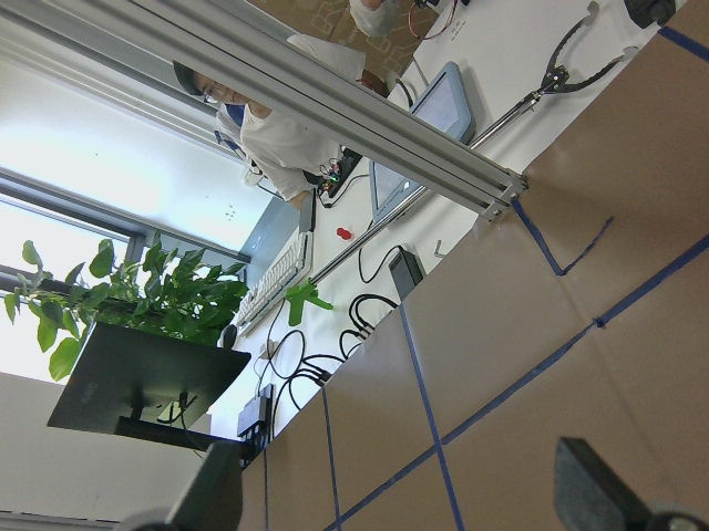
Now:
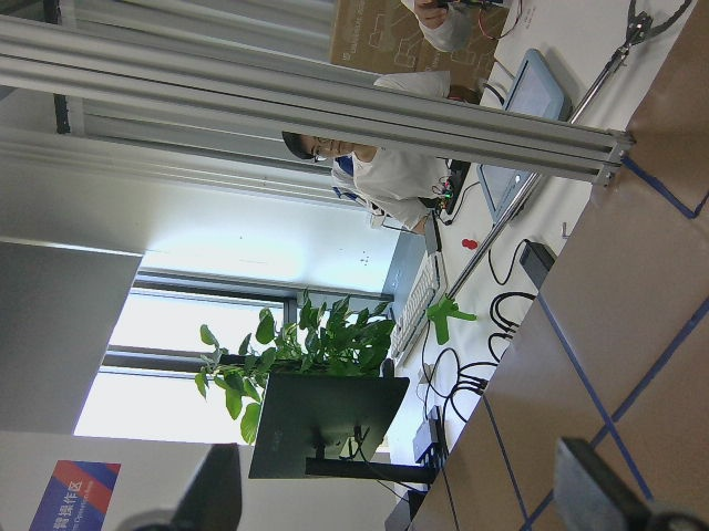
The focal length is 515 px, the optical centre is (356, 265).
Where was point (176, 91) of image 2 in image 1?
out of view
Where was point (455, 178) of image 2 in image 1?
[345, 164]
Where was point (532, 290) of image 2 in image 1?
[395, 298]
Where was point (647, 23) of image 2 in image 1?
[563, 78]
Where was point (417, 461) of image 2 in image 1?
[238, 435]
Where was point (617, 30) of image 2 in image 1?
[535, 74]
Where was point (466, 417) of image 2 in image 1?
[301, 405]
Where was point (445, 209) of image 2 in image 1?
[328, 191]
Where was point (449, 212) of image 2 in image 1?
[330, 196]
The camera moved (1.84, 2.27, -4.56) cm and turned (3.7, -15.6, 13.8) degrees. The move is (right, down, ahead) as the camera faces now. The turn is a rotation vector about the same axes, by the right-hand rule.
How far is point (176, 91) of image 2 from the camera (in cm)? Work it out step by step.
Same point in image 1: out of view, so can't triangulate
Estimated depth ≈ 51.8 cm
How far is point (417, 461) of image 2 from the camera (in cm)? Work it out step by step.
Same point in image 1: (238, 435)
Lens distortion: small
With the camera's turn undone = (238, 435) rotated by (-3.7, 15.6, -13.8) degrees = (426, 477)
Parallax in y = 477 - 461 = 16 px
Pixels from centre = 477 - 265 = 212 px
Depth = (focal length · move down - pixels from centre · move ahead) / parallax = (515 · 2.27 - 212 · (-4.56)) / 16 = (1169.05 - (-966.72)) / 16 = 2135.77 / 16 = 133.5 cm
